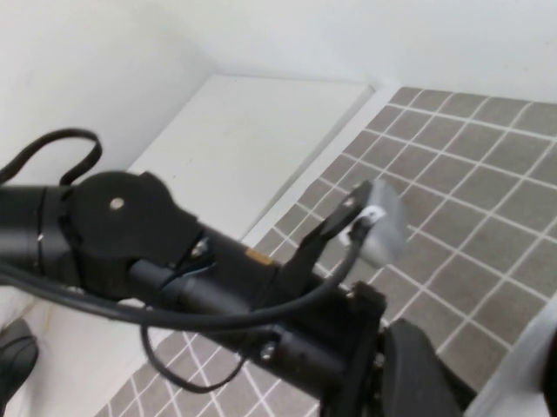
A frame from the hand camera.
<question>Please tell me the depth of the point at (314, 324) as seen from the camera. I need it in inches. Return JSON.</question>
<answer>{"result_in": 10.8}</answer>
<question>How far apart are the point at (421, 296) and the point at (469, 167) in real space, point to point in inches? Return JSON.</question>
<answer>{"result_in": 5.2}</answer>
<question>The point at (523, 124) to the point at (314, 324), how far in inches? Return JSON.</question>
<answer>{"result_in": 11.6}</answer>
